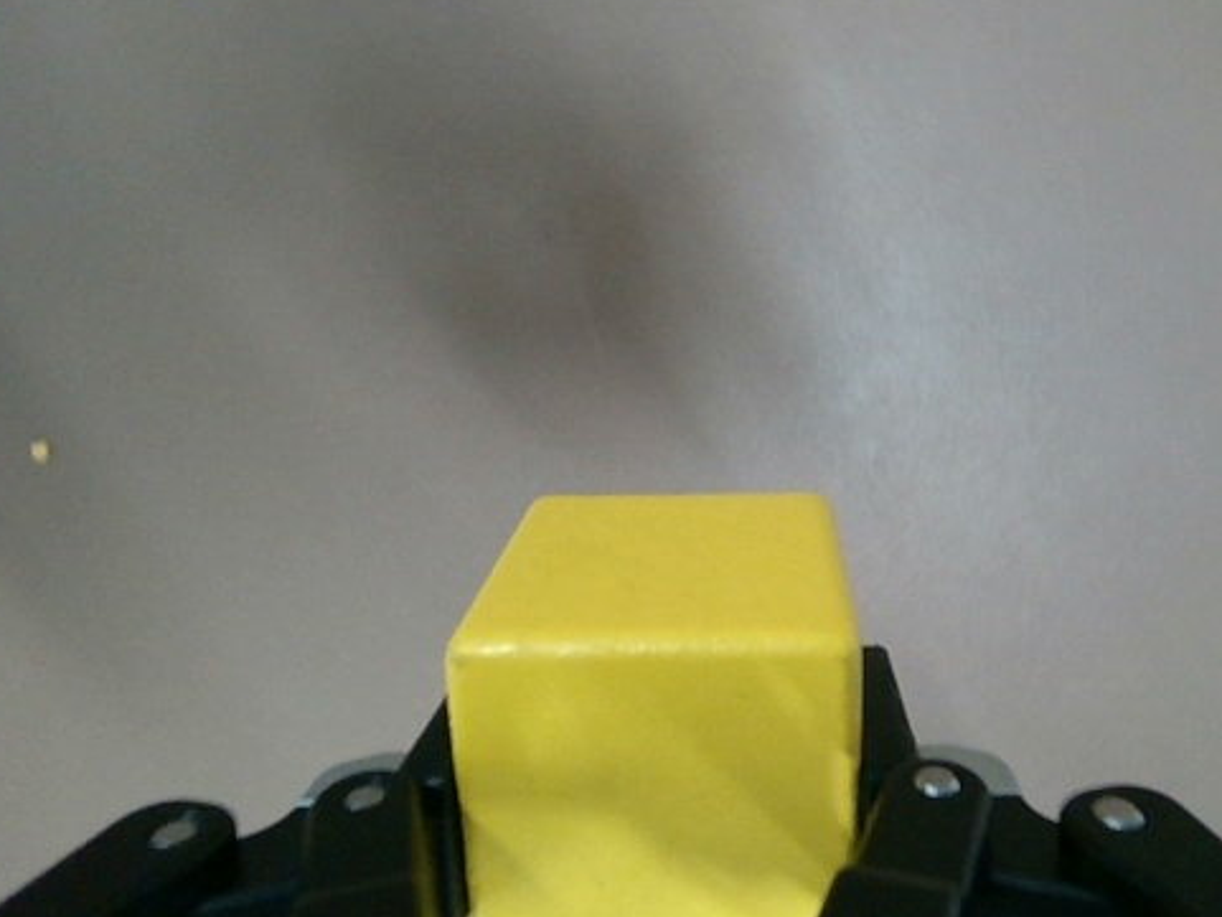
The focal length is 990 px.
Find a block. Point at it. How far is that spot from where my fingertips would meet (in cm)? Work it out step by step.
Where the fingertips would meet: at (678, 694), depth: about 16.4 cm
Block: at (654, 651), depth: about 11.4 cm
Ahead = object depth - fingertip depth = 11.4 - 16.4 = -5.0 cm
Right of the fingertips: about 0.1 cm
Down from the fingertips: about -2.3 cm
Total distance = sqrt(ahead^2 + right^2 + down^2) = sqrt((-5.0)^2 + 0.1^2 + (-2.3)^2) = 5.5 cm
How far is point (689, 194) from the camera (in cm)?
27.7
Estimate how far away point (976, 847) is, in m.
0.10
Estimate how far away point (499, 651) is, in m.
0.12
